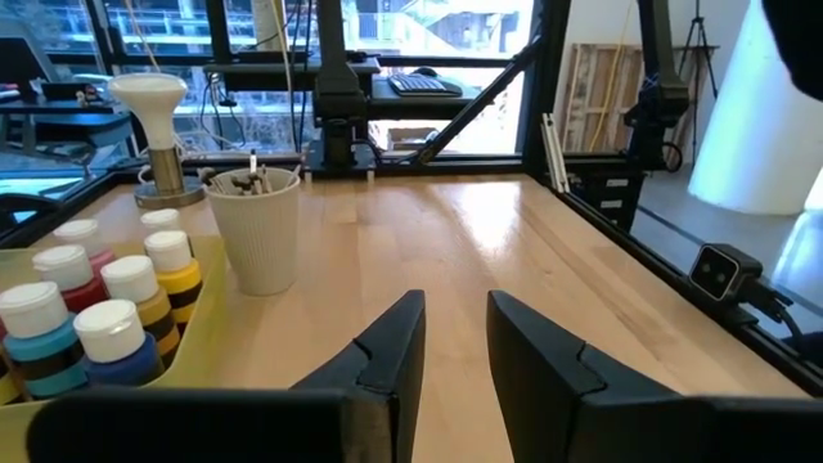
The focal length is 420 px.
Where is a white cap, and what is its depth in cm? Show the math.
Position in the image: (32, 306)
Edges: (24, 285), (40, 333)
Apparent span = √((40 − 24)² + (333 − 285)²) = 51 px
True span ≈ 3.0 cm
Depth = focal length × true span ÷ apparent span = 420 × 3.0 ÷ 51 = 24.7 cm
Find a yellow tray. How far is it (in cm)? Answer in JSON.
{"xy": [193, 372], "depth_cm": 26.5}
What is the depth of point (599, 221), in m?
0.595
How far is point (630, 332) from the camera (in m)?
0.375
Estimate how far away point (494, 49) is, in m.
3.588
